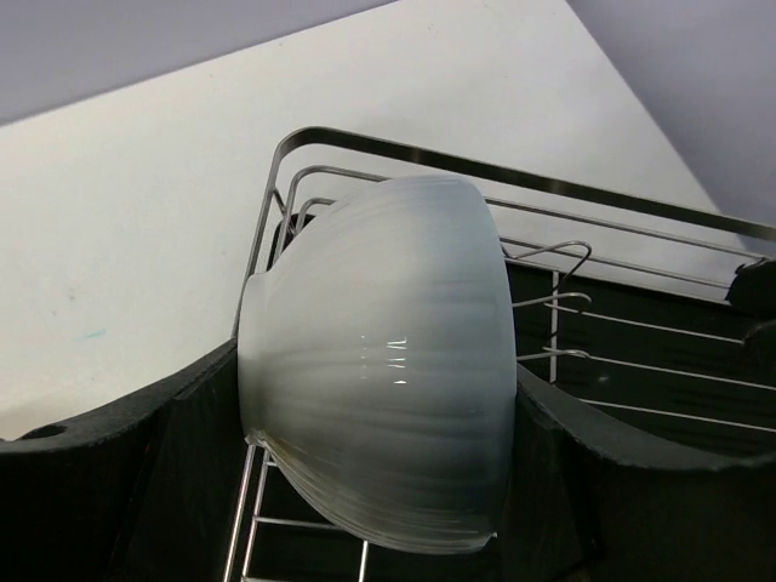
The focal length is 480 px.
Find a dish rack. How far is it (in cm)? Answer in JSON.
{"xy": [650, 357], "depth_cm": 34.5}
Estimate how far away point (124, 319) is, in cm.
32.6
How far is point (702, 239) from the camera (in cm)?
41.7
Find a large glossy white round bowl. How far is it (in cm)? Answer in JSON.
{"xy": [376, 342], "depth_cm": 10.3}
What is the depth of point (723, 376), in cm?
34.9
